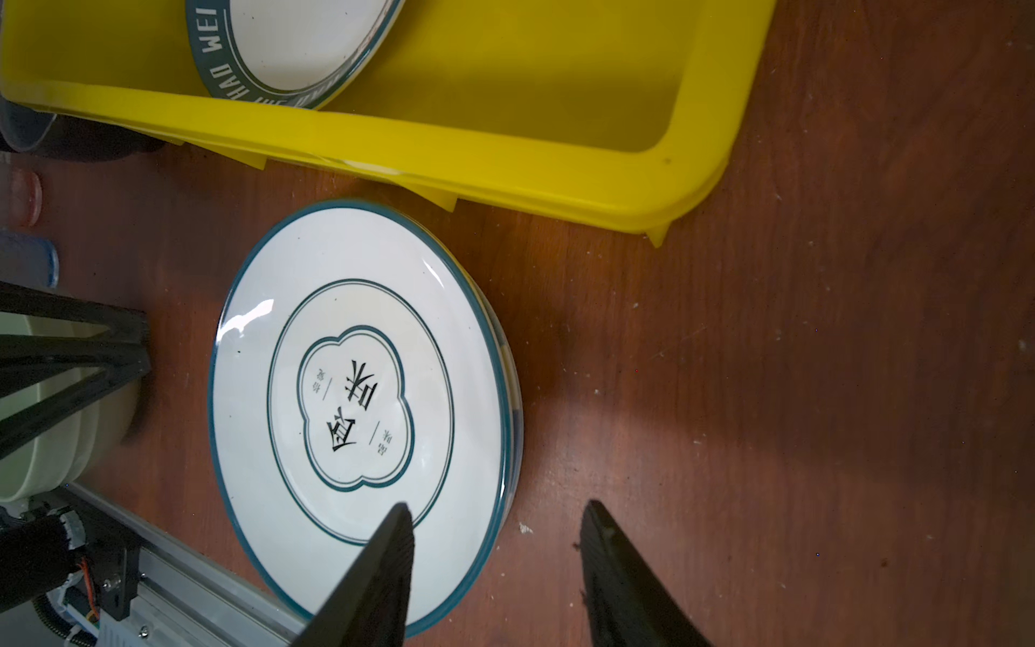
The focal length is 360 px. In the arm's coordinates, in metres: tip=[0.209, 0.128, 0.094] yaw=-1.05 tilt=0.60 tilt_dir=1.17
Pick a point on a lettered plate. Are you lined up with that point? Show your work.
Lettered plate: at (364, 394)
Going straight down, the gripper lands at: (563, 425)
Offset right in the image ≈ -0.103 m
Offset up in the image ≈ 0.011 m
Image right, in the arm's axes = (cos(yaw), sin(yaw)) = (cos(-1.05), sin(-1.05)) = (0.498, -0.867)
Image up, in the arm's axes = (-sin(yaw), cos(yaw)) = (0.867, 0.498)
Move = offset right × image right + offset up × image up = -0.103 × (0.498, -0.867) + 0.011 × (0.867, 0.498) = (-0.042, 0.095) m
Goal = tip + move = (0.209, 0.128) + (-0.042, 0.095) = (0.167, 0.223) m
Length of the move = √((-0.042)² + 0.095²) = 0.104 m
Lined up (within 0.02 m)? 0.104 ≥ 0.02, so no
